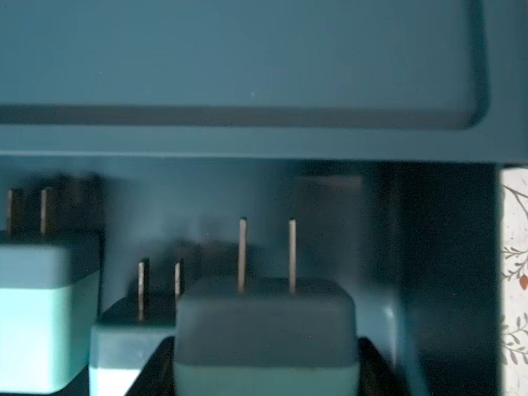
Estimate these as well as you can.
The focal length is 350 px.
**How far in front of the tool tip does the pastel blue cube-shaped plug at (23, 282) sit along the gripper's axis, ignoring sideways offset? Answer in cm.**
approx. 2.1cm

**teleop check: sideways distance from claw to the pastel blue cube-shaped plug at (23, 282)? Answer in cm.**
left: 8.1cm

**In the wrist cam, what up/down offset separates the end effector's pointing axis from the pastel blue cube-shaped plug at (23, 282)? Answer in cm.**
up: 0.4cm

